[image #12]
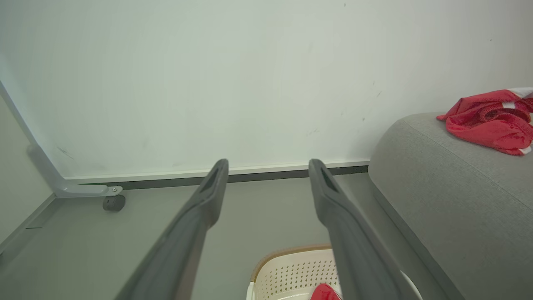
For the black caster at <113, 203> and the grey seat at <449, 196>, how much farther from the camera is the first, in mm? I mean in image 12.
~201 millimetres.
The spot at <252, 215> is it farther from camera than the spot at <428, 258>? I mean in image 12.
Yes.
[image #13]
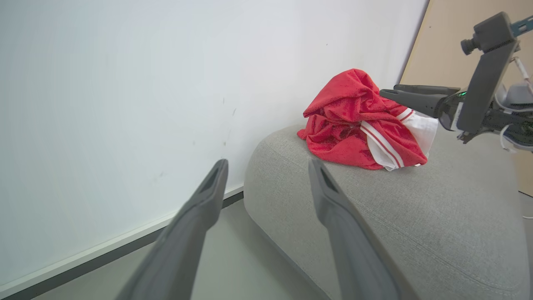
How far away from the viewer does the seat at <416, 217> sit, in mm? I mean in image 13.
~316 millimetres.
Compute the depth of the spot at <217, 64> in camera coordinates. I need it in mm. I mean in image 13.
~480 millimetres.
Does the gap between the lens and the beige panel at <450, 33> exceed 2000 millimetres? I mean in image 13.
No.
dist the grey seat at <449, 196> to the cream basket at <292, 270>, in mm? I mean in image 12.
~385 millimetres.
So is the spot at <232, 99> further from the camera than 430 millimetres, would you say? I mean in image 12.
Yes.
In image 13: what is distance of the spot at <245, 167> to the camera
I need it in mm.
~704 millimetres.
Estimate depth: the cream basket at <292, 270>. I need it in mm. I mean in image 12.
~457 millimetres.
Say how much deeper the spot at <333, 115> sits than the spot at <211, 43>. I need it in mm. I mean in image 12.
~172 millimetres.
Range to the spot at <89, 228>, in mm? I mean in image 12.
~593 millimetres.
